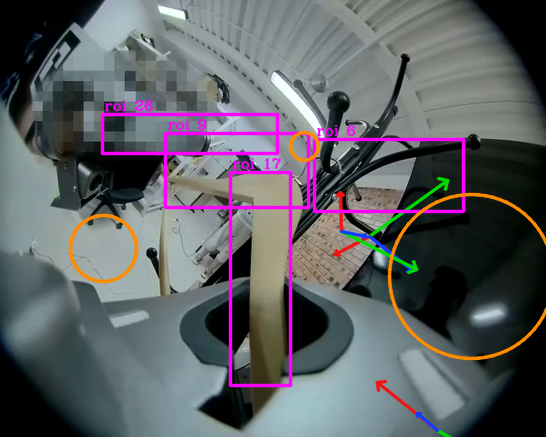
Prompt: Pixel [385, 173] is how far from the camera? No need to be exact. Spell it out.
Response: One thousand two hundred twenty-one millimetres.

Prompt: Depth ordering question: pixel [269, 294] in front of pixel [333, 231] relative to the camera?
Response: Yes.

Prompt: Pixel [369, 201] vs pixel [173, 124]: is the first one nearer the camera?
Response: No.

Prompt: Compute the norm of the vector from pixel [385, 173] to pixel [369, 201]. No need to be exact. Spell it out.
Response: Five hundred twenty millimetres.

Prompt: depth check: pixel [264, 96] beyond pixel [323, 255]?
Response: Yes.

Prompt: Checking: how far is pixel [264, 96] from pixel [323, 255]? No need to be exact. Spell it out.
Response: Two thousand five hundred eighty-four millimetres.

